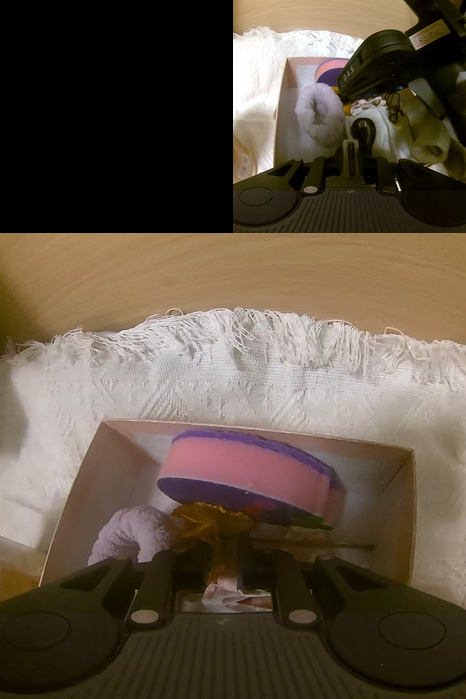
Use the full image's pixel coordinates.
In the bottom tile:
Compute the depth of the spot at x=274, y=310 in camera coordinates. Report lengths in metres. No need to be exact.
It's about 0.16 m away.
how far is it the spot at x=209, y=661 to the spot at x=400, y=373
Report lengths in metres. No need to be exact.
The distance is about 0.20 m.
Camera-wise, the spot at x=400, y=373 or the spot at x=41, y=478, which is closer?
The spot at x=400, y=373.
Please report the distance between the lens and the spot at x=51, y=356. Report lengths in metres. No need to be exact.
Its depth is about 0.18 m.
